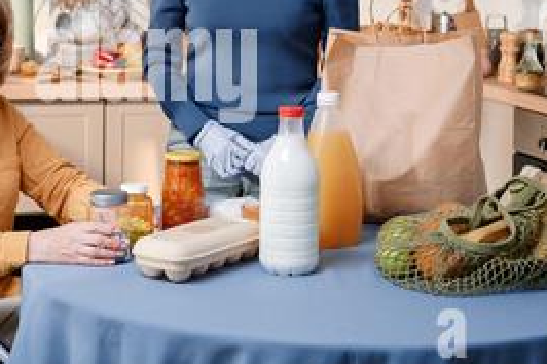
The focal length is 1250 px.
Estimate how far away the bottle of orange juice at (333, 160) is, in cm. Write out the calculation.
Edge pixels: (328, 90), (344, 247)
True span ≈ 23.5 cm
Span in pixels = √((344 - 328)² + (247 - 90)²) = 158 px
Depth = focal length · true span / span in pixels = 1250 · 23.5 / 158 = 185.9 cm
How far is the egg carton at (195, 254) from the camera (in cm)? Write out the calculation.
Edge pixels: (135, 266), (258, 232)
True span ≈ 17.5 cm
Span in pixels = √((258 - 135)² + (266 - 232)²) = 128 px
Depth = focal length · true span / span in pixels = 1250 · 17.5 / 128 = 170.9 cm
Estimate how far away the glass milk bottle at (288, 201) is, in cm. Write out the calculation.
Edge pixels: (289, 105), (288, 275)
True span ≈ 23.4 cm
Span in pixels = √((289 - 288)² + (275 - 105)²) = 170 px
Depth = focal length · true span / span in pixels = 1250 · 23.4 / 170 = 172.1 cm
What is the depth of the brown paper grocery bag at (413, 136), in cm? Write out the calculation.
Edge pixels: (404, 37), (404, 214)
True span ≈ 27.6 cm
Span in pixels = 214 - 37 = 177 px
Depth = focal length · true span / span in pixels = 1250 · 27.6 / 177 = 194.9 cm
